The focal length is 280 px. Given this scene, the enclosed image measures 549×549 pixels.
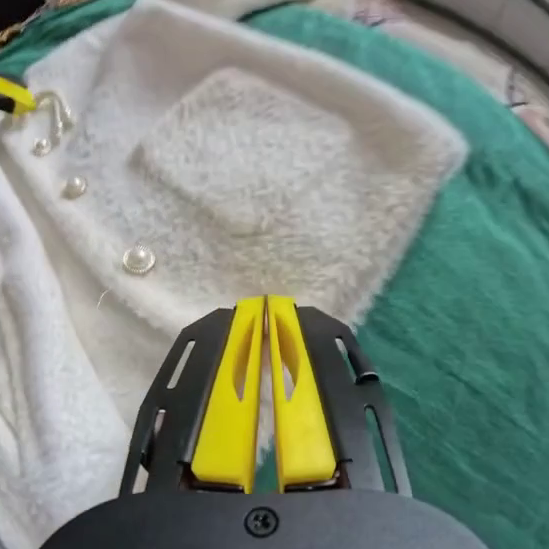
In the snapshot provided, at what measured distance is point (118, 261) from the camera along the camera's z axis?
19.3 centimetres

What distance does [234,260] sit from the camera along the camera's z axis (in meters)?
0.190

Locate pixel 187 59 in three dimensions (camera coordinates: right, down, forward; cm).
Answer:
(-9.0, -22.9, 24.6)

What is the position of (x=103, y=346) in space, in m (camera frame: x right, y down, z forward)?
(-0.124, 0.049, 0.177)

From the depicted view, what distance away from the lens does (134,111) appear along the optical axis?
0.241m

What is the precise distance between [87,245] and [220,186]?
11.5 centimetres

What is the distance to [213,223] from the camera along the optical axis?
196 mm

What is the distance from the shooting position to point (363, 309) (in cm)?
18.9

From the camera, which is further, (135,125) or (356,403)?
(135,125)

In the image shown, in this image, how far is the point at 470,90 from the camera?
256 millimetres

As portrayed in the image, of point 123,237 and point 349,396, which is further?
point 123,237

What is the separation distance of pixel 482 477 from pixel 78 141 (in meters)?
0.480

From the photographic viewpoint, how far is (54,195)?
215 mm

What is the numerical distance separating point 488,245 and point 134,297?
0.943ft

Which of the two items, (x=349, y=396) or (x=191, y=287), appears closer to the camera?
(x=349, y=396)

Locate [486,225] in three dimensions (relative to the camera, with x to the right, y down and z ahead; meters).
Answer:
(0.190, -0.049, 0.212)

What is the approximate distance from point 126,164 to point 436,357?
0.296m

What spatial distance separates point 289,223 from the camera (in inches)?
7.51

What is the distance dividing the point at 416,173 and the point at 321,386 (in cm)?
18.5

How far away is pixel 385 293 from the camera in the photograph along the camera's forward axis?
194 millimetres

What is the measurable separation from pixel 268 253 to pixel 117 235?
120 millimetres
